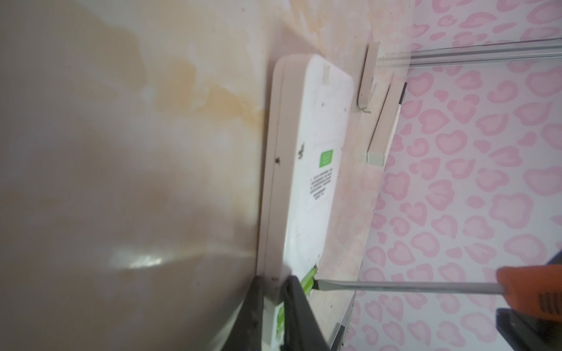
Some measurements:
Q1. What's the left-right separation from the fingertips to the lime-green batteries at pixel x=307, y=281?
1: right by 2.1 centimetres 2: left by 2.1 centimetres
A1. 1

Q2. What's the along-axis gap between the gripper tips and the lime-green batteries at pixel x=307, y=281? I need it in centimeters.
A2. 1.5 centimetres

